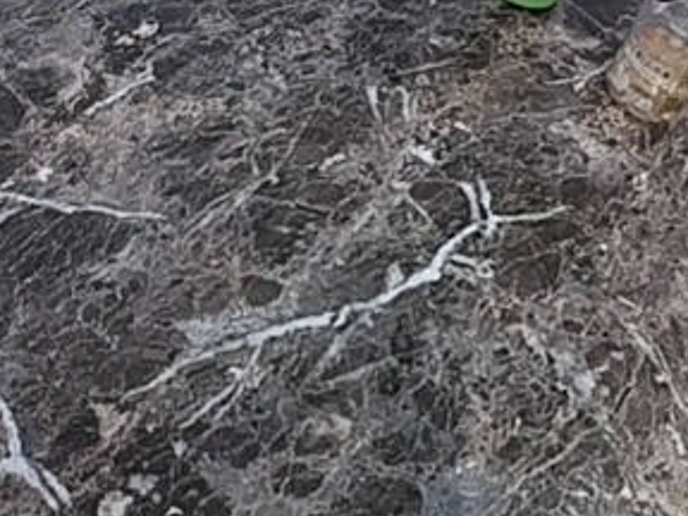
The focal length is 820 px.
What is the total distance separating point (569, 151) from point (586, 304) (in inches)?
3.73

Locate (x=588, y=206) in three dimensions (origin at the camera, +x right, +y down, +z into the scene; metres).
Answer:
(0.124, -0.026, 0.402)

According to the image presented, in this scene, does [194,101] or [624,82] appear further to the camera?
[624,82]

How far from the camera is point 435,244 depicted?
14.73 inches

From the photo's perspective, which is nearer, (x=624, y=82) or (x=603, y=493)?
(x=603, y=493)

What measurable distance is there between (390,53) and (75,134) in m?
0.175

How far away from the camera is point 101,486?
0.950 ft

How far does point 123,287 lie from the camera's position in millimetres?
337

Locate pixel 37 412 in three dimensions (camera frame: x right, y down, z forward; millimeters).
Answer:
(-119, 60, 301)

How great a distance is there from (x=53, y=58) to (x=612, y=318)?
30.8 cm

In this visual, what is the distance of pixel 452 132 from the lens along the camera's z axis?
415 mm

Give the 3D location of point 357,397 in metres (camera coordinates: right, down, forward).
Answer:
(0.005, 0.056, 0.327)

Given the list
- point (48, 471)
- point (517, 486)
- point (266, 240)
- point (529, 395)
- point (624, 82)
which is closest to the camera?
point (48, 471)

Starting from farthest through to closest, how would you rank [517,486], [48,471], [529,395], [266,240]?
[266,240] → [529,395] → [517,486] → [48,471]

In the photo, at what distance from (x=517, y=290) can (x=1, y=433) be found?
0.230 m

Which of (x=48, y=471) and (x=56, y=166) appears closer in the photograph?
(x=48, y=471)

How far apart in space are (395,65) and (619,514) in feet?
0.847

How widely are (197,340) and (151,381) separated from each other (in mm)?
26

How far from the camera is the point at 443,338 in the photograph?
1.139 feet

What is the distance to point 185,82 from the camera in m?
0.407

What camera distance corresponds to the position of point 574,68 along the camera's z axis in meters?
0.461

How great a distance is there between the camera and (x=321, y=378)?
32.8cm

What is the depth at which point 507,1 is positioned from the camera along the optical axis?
1.594 ft
